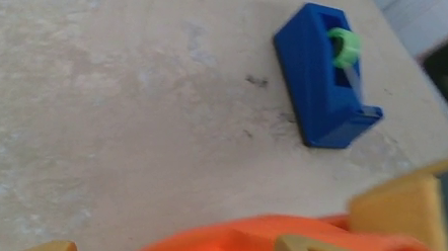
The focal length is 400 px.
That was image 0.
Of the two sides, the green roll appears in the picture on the right.
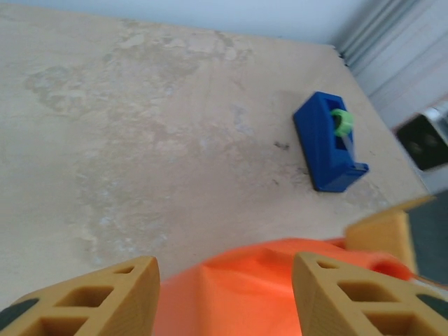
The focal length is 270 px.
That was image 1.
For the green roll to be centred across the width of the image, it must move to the left.
